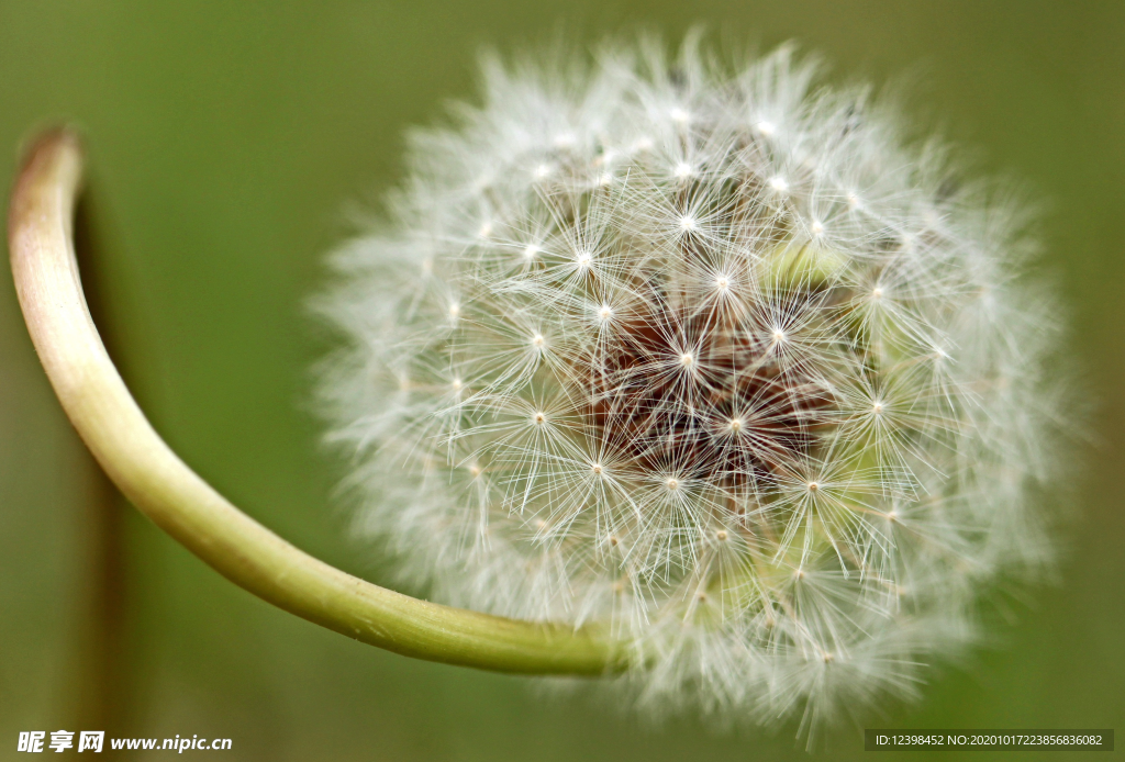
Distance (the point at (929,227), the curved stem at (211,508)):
5 cm.
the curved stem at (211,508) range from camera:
6 cm.
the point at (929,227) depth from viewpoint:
8 cm.
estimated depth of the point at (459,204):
8 cm.
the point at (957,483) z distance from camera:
8 cm.
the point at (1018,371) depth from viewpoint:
8 cm.
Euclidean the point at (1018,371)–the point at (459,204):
5 cm.
